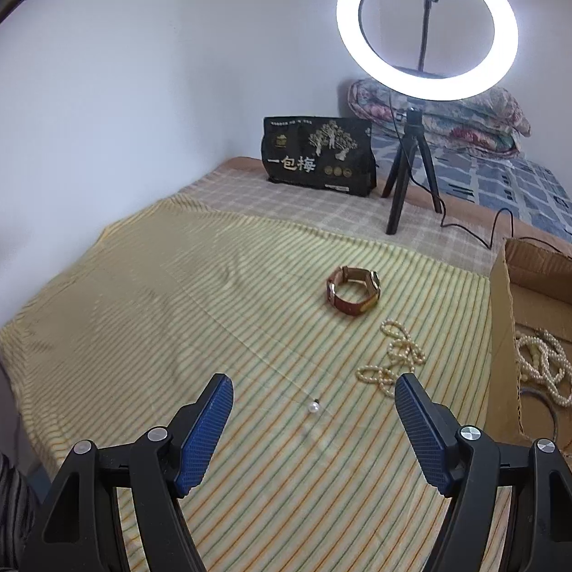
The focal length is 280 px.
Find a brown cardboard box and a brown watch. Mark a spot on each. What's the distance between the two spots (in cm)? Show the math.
Brown cardboard box: pixel (539, 287), depth ≈ 28.3 cm
Brown watch: pixel (343, 273), depth ≈ 31.1 cm
Offset across the image ≈ 26.4 cm
Depth offset = 31.1 - 28.3 = 2.8 cm
Total distance = sqrt(offset across the image^2 + depth offset^2) = sqrt(26.4^2 + 2.8^2) = 26.5 cm
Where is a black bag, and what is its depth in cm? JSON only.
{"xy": [325, 153], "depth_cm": 47.2}
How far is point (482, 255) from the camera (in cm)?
35.7
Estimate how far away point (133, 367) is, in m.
0.245
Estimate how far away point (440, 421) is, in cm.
7.7
